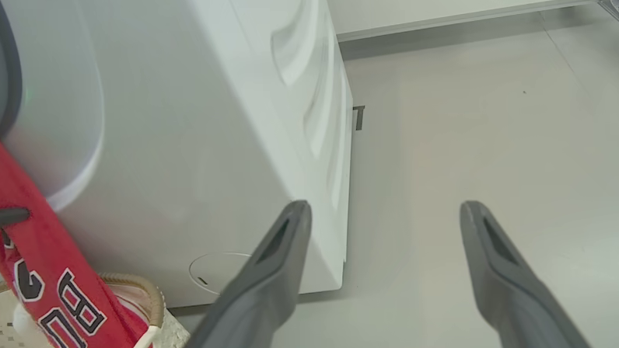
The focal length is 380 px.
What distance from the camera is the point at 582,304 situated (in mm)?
392

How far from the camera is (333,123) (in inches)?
23.19

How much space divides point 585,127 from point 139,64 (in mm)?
657

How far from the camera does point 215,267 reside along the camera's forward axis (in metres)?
0.446

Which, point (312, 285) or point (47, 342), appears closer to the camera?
point (312, 285)

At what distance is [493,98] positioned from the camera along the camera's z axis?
70.7 centimetres

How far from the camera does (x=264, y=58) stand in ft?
1.163

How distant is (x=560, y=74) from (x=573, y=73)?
0.082 ft

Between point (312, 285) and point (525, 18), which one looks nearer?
point (312, 285)

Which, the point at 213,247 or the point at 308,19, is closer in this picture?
the point at 213,247

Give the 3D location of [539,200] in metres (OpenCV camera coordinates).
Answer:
(0.336, 0.036, 0.516)

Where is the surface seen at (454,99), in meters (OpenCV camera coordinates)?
(0.286, -0.152, 0.737)

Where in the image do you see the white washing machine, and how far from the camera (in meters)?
(183, 92), 0.294 meters

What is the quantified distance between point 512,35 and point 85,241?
90.6cm

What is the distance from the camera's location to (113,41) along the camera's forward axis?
27.3 centimetres

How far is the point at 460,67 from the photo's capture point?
806 mm

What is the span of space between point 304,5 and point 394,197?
1.000 ft

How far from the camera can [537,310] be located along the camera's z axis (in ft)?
0.236

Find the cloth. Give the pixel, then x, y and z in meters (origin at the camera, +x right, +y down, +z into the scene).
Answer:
(52,287), at (-0.229, 0.102, 0.367)
